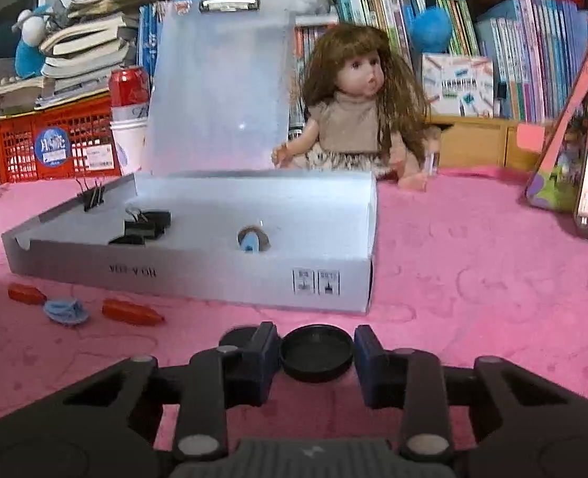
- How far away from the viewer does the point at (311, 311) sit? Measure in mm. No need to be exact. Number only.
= 232
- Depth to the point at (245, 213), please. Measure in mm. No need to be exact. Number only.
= 392
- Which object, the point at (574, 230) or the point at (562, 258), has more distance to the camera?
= point at (574, 230)
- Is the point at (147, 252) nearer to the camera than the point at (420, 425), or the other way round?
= point at (420, 425)
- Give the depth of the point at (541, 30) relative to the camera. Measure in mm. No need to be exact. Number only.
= 501
